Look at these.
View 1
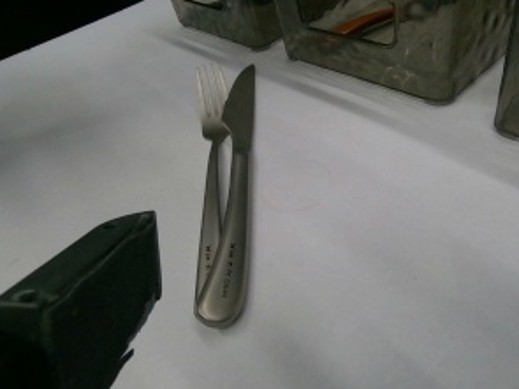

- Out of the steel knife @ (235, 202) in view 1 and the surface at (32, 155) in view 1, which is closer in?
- The steel knife @ (235, 202) in view 1 is closer.
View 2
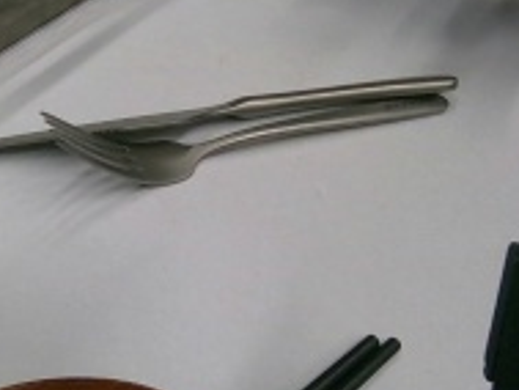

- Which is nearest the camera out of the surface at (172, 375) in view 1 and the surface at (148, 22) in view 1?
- The surface at (172, 375) in view 1, I think.
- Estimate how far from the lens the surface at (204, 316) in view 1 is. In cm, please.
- About 16.1 centimeters from the camera.
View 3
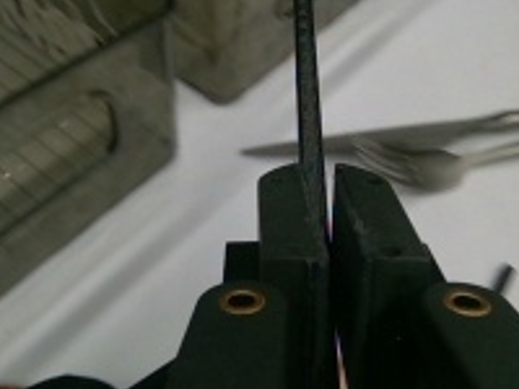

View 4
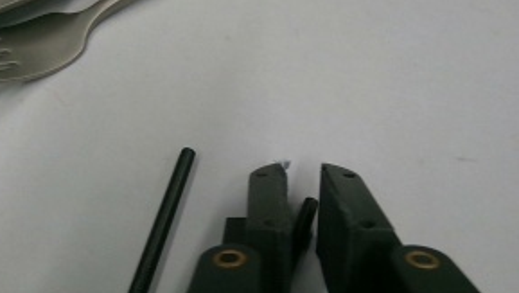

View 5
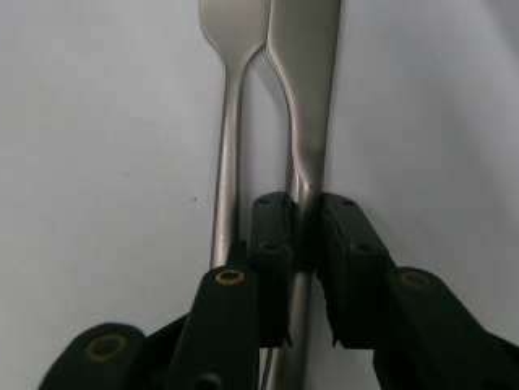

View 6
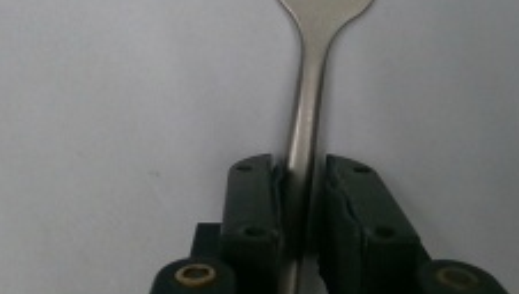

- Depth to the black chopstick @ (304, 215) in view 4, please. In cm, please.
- Around 9.7 centimeters.
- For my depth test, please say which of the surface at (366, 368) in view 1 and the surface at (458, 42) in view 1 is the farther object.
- I'd go with the surface at (458, 42) in view 1.
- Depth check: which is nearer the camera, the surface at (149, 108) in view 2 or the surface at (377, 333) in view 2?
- The surface at (377, 333) in view 2 is nearer.
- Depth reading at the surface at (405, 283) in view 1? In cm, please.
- It's about 14.9 centimeters away.
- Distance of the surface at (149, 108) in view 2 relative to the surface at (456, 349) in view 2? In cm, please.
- ~14.5 centimeters
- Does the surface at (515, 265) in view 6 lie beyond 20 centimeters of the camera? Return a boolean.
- false
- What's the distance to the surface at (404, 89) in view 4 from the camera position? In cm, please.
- The camera is 13.3 centimeters from the surface at (404, 89) in view 4.
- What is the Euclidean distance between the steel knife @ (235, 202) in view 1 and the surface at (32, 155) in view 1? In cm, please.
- Around 19.5 centimeters, point to point.
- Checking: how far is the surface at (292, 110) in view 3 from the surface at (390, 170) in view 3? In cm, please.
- Roughly 5.6 centimeters in a straight line.
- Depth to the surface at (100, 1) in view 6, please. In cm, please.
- Looks like 10.2 centimeters.
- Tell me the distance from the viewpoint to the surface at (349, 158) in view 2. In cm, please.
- I'd say 25.3 centimeters.
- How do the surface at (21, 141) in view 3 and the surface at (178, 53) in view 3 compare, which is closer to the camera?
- Looks like the surface at (21, 141) in view 3.
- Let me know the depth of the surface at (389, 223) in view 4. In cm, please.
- Roughly 7.1 centimeters from the viewpoint.
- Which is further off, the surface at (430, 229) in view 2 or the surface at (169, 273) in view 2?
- The surface at (430, 229) in view 2, it's more distant.
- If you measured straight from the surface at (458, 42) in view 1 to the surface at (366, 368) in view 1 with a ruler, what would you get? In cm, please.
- Close to 17.4 centimeters.
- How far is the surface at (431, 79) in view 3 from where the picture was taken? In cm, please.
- The surface at (431, 79) in view 3 sits about 28.5 centimeters away.
